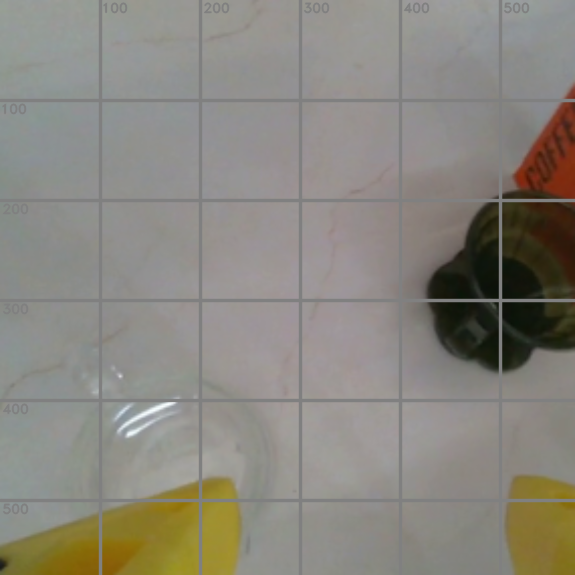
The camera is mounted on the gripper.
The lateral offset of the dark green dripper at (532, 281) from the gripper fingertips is 12 cm right.
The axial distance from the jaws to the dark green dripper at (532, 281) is 27 cm.
